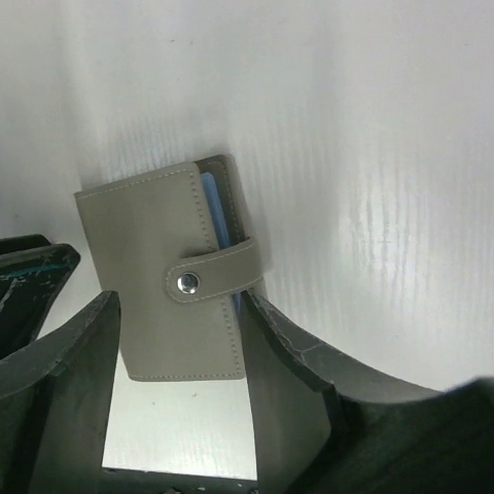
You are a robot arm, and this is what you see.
Could you estimate how far the grey wallet is from the fingertips of the gripper?
A: 3.4 centimetres
B: 6.3 centimetres
-> B
